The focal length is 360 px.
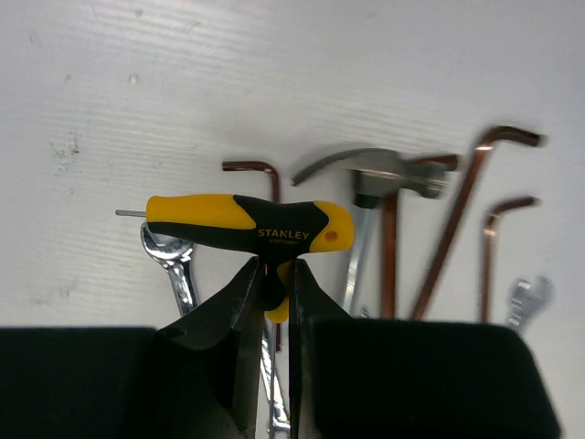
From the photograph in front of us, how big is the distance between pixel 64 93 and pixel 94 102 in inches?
0.54

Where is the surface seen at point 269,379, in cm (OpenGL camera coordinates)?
(-1.4, -10.5, -24.4)

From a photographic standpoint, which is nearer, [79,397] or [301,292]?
[79,397]

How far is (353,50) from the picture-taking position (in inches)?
7.22

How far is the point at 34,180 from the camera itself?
180 mm

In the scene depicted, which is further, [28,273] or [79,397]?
[28,273]

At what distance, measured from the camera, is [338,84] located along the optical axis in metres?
0.188

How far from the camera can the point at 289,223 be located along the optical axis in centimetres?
12.2

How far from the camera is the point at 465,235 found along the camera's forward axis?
23.1 cm

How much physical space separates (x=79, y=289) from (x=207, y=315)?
15.5 centimetres

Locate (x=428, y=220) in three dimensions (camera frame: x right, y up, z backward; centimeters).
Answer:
(8.7, 0.3, -22.3)

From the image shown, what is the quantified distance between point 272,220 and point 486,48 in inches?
6.51

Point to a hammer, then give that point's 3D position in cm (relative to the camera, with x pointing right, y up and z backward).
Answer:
[369, 174], at (4.1, 2.6, -18.4)

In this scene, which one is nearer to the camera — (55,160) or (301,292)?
(301,292)

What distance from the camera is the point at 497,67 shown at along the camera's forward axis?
19.8cm

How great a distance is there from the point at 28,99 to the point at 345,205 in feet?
0.556

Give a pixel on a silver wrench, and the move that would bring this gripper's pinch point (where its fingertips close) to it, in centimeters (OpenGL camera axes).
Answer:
(175,265), offset (-6.0, -0.6, -5.6)

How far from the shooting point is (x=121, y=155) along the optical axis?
0.182 m

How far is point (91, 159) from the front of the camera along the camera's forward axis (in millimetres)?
181
